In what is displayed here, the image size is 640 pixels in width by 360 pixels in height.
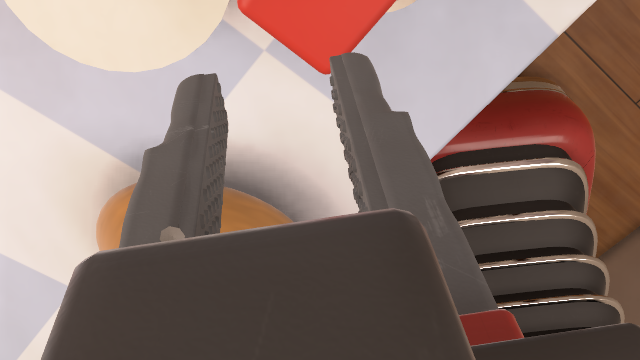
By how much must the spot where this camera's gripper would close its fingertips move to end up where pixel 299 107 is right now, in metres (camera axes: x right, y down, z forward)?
(-0.006, -0.037, 0.338)

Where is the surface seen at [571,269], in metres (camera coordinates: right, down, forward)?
(0.452, 0.161, 1.043)

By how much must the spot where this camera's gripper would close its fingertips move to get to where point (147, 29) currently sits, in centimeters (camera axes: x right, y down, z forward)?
(-8.1, -5.6, 14.7)

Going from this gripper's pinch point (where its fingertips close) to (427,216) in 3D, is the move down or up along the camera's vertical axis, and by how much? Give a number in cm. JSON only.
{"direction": "down", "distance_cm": 3.2}

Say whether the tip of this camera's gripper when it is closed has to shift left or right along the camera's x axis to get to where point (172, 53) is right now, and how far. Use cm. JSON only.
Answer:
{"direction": "left", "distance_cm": 7.0}

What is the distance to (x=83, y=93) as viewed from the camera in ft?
1.59

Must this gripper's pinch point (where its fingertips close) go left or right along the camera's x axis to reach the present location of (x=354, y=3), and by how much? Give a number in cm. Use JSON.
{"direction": "right", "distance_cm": 2.5}

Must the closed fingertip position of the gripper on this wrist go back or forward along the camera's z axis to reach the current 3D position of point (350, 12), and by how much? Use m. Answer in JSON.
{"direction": "forward", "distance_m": 0.054}

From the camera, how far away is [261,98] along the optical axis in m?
0.50

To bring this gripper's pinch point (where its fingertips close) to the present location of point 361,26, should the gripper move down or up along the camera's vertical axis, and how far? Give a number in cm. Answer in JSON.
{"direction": "up", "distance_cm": 3.4}

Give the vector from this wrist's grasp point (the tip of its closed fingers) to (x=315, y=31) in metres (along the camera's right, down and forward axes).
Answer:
(0.010, -0.032, 0.057)

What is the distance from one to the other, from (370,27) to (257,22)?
0.04 meters

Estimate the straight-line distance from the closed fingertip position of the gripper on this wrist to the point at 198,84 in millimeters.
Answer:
24

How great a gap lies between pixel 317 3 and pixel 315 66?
0.083 feet

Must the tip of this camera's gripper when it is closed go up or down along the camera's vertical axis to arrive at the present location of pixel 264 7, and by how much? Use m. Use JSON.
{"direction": "up", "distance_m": 0.039}

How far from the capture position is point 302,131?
517 millimetres

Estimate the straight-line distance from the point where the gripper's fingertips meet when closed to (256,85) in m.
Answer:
0.33

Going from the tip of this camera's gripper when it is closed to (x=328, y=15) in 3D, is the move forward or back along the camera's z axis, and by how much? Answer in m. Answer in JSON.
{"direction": "forward", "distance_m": 0.054}

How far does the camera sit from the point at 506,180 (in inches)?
43.30

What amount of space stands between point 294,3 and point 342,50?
0.03 meters
